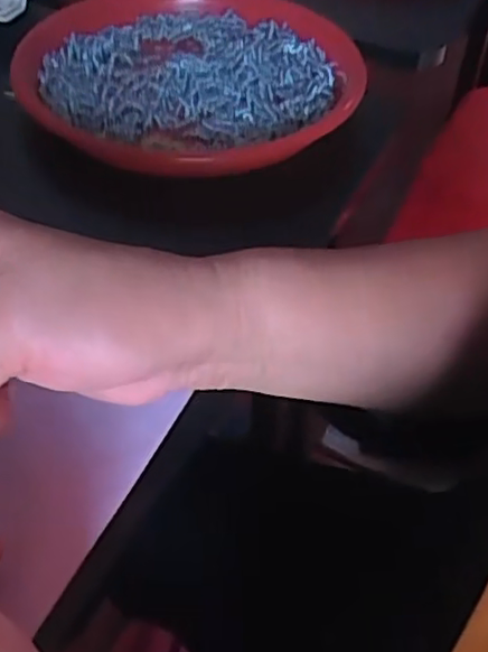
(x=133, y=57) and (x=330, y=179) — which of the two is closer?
(x=330, y=179)

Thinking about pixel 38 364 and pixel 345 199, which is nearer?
pixel 38 364

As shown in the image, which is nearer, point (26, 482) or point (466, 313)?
point (26, 482)

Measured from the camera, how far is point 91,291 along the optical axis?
230 millimetres

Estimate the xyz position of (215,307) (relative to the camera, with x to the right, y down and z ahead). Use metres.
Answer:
(-0.010, -0.007, 0.252)

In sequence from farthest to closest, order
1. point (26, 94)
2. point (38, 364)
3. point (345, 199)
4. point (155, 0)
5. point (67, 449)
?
1. point (155, 0)
2. point (345, 199)
3. point (26, 94)
4. point (67, 449)
5. point (38, 364)

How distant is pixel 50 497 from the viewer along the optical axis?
279 millimetres

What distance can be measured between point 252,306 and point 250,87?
292 mm

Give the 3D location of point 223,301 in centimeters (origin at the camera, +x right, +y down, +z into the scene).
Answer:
(-0.7, -0.9, 25.4)

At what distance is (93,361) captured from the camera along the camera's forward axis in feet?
0.767

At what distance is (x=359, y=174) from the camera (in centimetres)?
49.3

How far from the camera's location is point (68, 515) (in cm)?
28.0

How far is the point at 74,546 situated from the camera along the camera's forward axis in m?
0.278

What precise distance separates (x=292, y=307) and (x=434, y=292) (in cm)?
7.3

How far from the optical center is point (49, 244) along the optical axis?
23.1cm

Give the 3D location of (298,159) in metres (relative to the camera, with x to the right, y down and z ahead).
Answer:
(0.035, -0.107, 0.453)

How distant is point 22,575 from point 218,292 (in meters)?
0.127

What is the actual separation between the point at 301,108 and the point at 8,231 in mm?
305

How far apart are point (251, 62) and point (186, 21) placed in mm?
94

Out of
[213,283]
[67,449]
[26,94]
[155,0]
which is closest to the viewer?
[213,283]

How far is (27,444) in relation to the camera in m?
0.278

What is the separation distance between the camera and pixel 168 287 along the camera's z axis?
0.803 ft

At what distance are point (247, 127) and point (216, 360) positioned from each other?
9.90 inches
